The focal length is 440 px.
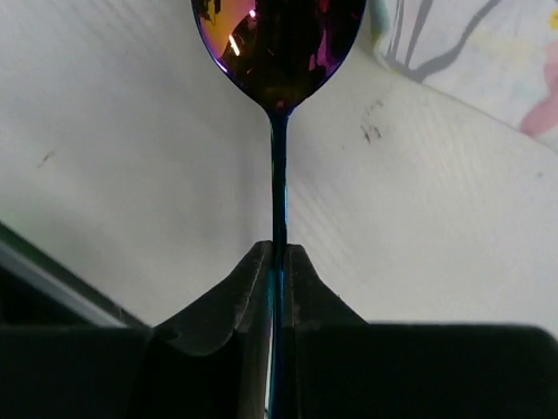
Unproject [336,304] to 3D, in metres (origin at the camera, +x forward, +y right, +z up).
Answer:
(0.091, 0.012, -0.020)

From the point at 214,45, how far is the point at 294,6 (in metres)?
0.023

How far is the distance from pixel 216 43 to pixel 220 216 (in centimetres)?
8.2

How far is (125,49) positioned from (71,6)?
0.060 ft

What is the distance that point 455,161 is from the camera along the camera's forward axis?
177 millimetres

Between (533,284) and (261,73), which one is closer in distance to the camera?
(261,73)

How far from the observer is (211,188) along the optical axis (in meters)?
0.171

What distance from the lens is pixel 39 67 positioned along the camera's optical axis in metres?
0.135

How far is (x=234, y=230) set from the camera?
185mm

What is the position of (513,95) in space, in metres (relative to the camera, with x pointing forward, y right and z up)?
(0.161, 0.089, 0.043)

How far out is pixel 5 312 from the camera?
186mm

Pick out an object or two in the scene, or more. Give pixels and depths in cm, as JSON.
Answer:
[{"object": "spoon", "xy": [279, 5], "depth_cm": 10.8}, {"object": "placemat", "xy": [525, 60], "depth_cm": 15.2}]

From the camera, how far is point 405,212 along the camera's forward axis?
0.627 feet

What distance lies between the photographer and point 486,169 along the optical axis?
182 millimetres

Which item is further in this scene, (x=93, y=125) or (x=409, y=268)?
(x=409, y=268)

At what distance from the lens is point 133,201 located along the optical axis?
0.170 m

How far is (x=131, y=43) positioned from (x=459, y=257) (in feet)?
0.571

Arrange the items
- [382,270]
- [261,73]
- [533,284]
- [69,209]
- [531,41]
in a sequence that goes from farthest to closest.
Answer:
[533,284], [382,270], [69,209], [531,41], [261,73]
